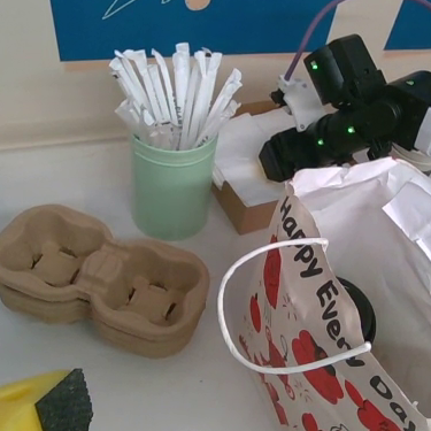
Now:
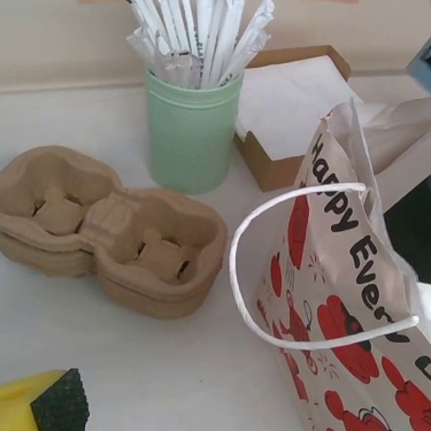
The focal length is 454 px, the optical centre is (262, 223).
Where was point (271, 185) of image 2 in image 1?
[247, 228]
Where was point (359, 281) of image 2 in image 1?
[324, 317]
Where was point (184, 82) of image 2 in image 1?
[166, 144]
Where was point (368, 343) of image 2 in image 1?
[333, 368]
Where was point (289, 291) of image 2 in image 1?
[267, 327]
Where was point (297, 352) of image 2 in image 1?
[276, 379]
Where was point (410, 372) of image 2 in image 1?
[367, 391]
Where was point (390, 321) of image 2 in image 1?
[349, 348]
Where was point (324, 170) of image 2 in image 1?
[293, 227]
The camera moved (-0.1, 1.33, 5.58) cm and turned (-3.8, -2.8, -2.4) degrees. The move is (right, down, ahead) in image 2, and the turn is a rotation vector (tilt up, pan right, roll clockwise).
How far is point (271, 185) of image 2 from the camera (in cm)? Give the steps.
Same point in image 1: (247, 228)
Lens distortion: small
Corrected for the turn = (247, 228) rotated by (3.8, 2.8, 2.4) degrees = (270, 198)
Shift in y = 198 - 185 = 13 px
Pixels from centre = 198 - 223 = -25 px
Depth = (focal length * move down - pixels from centre * move ahead) / shift = (454 * 1.33 - (-25) * 5.58) / 13 = (603.82 - (-139.5)) / 13 = 743.32 / 13 = 57.2 cm
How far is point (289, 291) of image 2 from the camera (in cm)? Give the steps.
Same point in image 1: (267, 327)
Lens distortion: small
Corrected for the turn = (267, 327) rotated by (3.8, 2.8, 2.4) degrees = (285, 296)
Shift in y = 296 - 291 = 5 px, too small to triangulate
Estimated depth ≈ 35.6 cm
